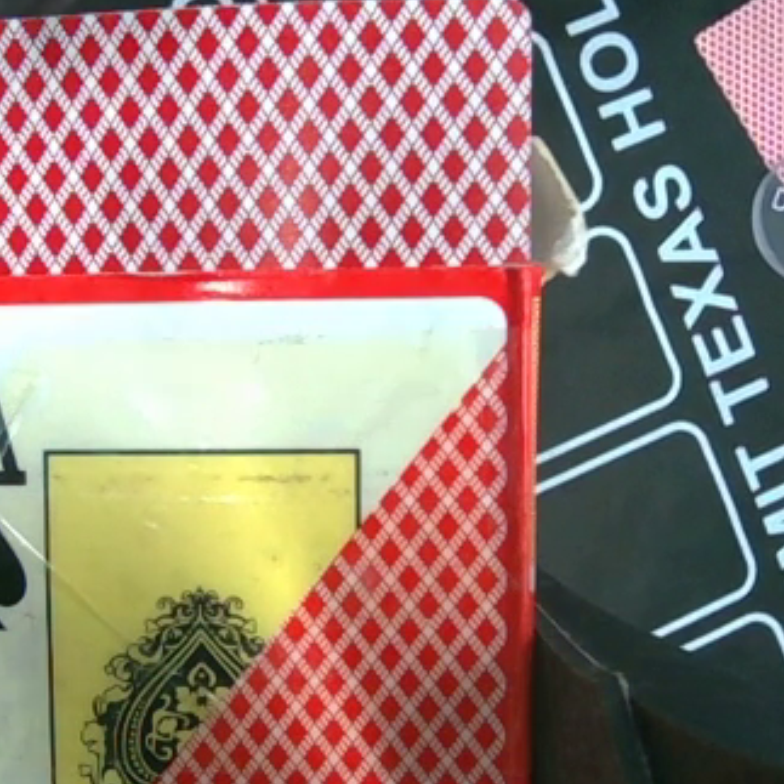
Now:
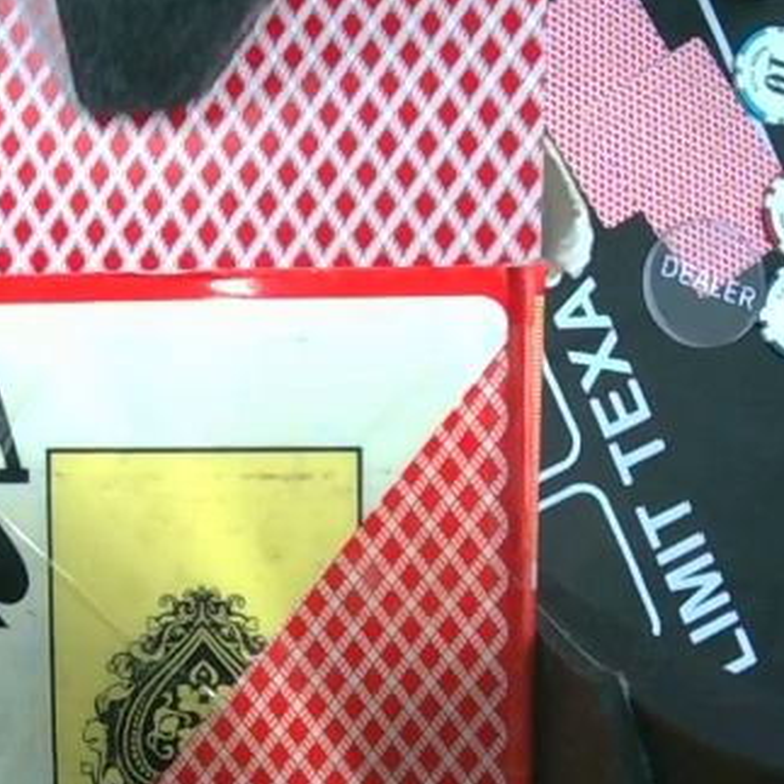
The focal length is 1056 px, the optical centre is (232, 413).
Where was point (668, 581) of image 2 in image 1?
[767, 524]
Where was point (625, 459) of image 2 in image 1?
[726, 398]
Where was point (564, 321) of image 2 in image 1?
[668, 255]
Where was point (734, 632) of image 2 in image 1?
out of view
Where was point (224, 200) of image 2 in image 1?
moved
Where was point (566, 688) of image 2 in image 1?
on the gripper
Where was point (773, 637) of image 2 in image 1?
out of view
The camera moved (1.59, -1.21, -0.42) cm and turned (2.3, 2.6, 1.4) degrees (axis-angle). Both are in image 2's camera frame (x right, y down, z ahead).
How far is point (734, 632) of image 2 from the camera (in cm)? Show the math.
In image 1: out of view, so can't triangulate
Estimated depth ≈ 41.1 cm
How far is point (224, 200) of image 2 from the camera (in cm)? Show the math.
In image 1: it moved, so can't triangulate
Estimated depth ≈ 10.4 cm
